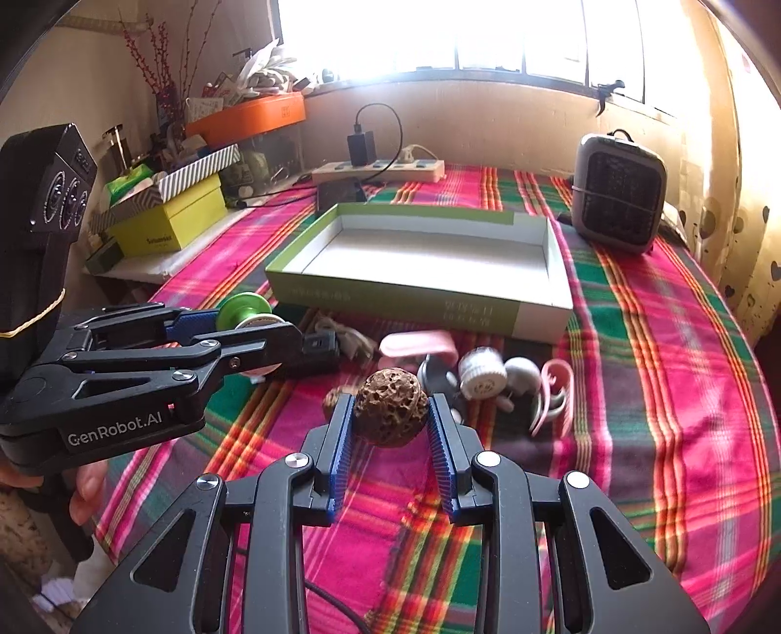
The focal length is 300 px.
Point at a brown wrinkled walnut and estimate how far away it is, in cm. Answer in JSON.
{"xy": [391, 404], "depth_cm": 10.5}
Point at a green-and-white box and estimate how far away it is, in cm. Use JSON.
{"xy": [451, 267], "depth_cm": 27.3}
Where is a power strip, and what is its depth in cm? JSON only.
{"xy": [427, 170], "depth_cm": 46.0}
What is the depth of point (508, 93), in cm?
43.6
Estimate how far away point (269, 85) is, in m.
0.42
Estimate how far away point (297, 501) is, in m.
0.07
